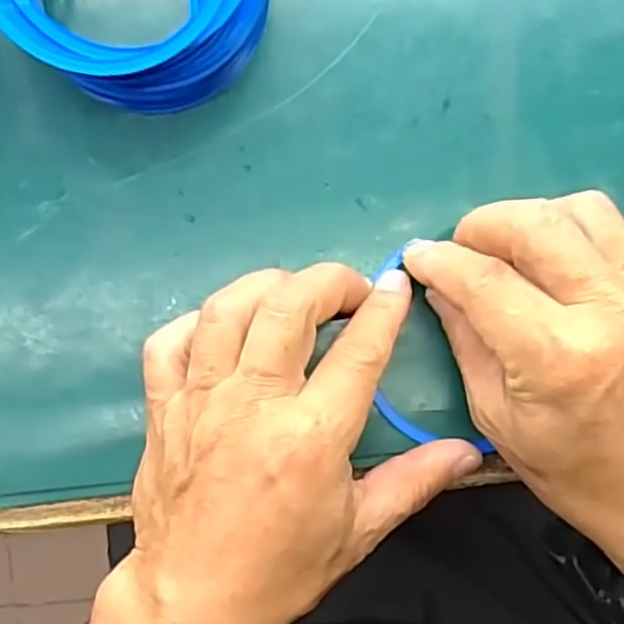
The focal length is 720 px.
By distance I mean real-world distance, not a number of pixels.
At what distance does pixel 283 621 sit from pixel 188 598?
0.118ft

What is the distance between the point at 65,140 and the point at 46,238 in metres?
0.040

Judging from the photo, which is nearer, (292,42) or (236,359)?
(236,359)

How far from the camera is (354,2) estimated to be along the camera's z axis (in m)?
0.315

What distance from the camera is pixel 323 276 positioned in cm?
27.3

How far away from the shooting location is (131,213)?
1.001 ft

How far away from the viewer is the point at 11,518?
11.40 inches

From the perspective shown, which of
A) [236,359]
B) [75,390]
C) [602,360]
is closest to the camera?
[602,360]

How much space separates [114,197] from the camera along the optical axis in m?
0.304

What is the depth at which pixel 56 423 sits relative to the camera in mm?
295

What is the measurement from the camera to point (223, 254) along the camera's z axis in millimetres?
306

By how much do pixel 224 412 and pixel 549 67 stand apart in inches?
7.69

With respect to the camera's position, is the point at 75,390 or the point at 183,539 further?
the point at 75,390

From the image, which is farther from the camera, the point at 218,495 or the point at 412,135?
the point at 412,135

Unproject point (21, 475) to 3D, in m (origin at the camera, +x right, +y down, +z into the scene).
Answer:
(-0.122, 0.069, 0.293)

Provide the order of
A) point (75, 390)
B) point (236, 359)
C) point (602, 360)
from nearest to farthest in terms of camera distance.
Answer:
point (602, 360) < point (236, 359) < point (75, 390)

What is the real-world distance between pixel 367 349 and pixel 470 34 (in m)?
0.140

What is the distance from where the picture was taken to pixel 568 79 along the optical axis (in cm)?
31.7

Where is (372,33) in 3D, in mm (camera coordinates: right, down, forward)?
(24, -110, 314)

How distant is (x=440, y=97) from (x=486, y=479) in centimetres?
16.0

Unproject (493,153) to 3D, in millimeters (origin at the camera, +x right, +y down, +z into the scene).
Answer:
(75, -63, 313)

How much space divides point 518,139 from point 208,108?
5.05 inches

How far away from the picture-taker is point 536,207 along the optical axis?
0.254 metres
